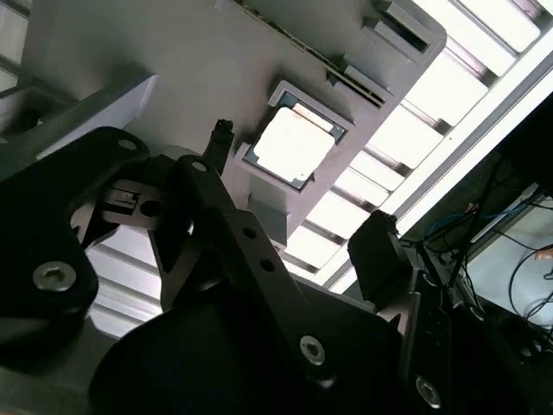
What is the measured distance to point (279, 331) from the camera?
64mm

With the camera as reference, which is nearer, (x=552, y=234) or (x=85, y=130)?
(x=85, y=130)

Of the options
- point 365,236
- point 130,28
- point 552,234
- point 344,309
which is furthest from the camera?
point 552,234

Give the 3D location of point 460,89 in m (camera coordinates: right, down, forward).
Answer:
(0.122, -0.077, 0.224)

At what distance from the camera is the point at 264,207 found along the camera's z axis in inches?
10.31

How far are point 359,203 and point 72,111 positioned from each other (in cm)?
20.6

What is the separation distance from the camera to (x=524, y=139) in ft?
3.378

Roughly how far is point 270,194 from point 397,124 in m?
0.104

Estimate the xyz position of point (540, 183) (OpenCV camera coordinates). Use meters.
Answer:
(0.725, -0.061, 0.925)

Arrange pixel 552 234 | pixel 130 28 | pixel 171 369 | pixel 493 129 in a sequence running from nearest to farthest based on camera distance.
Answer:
1. pixel 171 369
2. pixel 130 28
3. pixel 493 129
4. pixel 552 234

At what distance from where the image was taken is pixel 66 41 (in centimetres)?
20.7

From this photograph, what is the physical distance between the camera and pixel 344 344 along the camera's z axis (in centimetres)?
7.5

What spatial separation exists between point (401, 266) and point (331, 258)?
7.37 inches

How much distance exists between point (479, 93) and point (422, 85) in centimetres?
4.0

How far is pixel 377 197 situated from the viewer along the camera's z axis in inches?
10.70

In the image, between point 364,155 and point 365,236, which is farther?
point 364,155

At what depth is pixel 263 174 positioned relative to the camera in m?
0.240

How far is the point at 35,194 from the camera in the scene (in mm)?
71

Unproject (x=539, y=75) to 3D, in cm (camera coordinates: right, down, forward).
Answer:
(17.1, -8.4, 21.9)

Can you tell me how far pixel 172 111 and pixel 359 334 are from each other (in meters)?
0.196

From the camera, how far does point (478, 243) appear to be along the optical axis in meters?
1.196

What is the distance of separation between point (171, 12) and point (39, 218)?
0.174m

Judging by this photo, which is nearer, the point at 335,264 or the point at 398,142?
the point at 398,142
